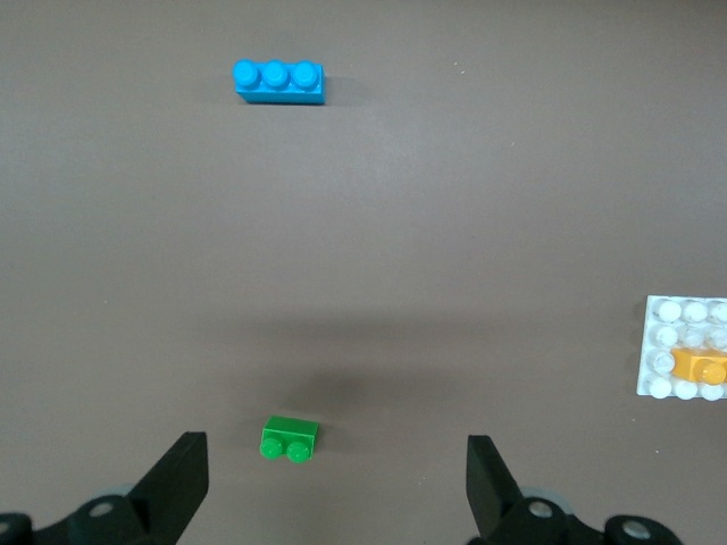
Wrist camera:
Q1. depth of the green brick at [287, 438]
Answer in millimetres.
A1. ~517 millimetres

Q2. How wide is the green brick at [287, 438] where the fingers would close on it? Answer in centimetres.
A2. ~4.6 centimetres

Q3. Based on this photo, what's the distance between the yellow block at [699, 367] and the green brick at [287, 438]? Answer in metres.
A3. ~0.486 metres

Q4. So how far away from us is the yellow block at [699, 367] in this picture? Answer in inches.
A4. ~19.9 inches

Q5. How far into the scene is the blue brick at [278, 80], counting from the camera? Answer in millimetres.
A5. ~460 millimetres

